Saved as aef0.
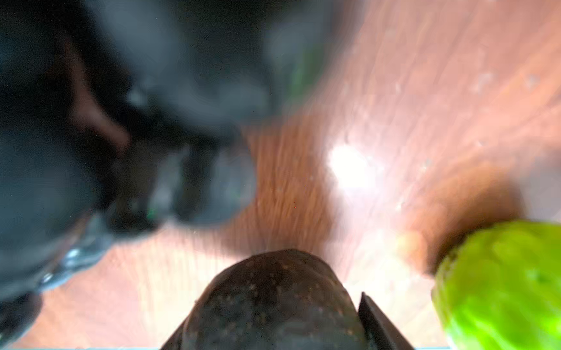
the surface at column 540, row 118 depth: 7.9 centimeters
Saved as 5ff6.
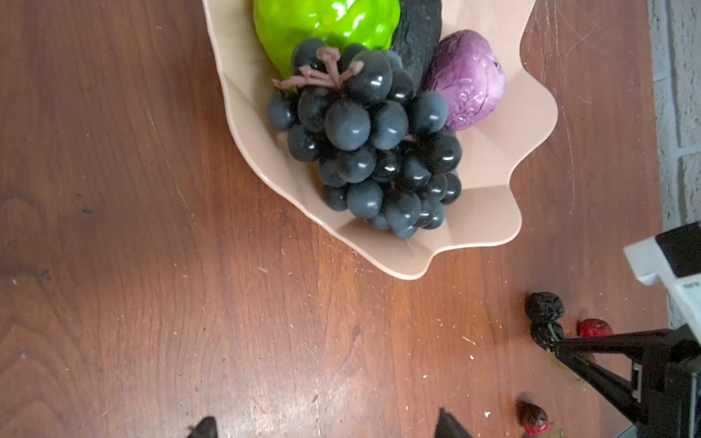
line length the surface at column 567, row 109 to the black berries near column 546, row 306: 22.1 centimeters
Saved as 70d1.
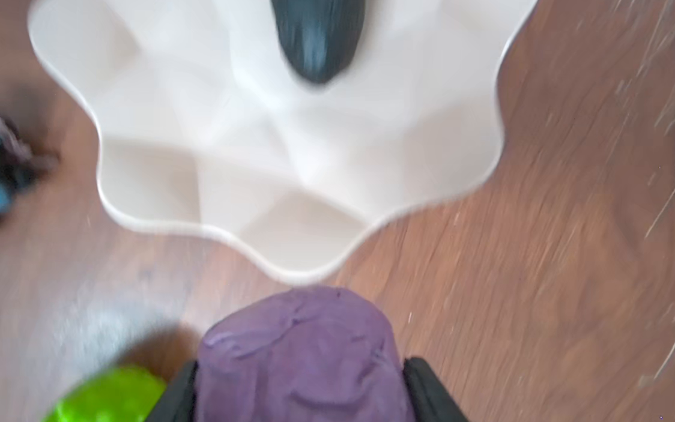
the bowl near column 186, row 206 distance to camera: 20.9 centimeters
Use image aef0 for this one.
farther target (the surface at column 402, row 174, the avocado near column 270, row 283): the surface at column 402, row 174
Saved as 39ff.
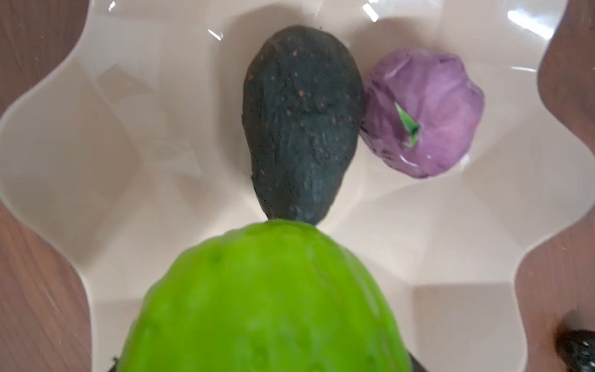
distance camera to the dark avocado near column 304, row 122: 13.5 centimeters
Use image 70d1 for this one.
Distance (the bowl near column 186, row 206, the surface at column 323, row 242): 7.5 centimeters
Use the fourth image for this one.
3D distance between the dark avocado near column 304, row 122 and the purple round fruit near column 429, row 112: 5.4 centimeters
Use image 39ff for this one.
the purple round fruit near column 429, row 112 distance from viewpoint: 14.2 centimeters
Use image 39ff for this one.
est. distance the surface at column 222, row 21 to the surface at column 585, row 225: 30.9 centimeters
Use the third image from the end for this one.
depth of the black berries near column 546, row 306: 33.0 centimeters
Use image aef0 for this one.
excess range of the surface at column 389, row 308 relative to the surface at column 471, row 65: 8.8 centimeters
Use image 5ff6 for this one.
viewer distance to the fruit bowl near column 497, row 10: 27.7 centimeters
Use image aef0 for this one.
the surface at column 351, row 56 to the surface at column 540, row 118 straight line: 7.8 centimeters
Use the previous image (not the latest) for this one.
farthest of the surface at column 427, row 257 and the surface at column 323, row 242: the surface at column 427, row 257
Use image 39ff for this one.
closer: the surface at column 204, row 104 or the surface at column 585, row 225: the surface at column 204, row 104
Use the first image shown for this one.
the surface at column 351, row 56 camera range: 6.5 centimeters
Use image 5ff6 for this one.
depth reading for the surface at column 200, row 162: 18.7 centimeters
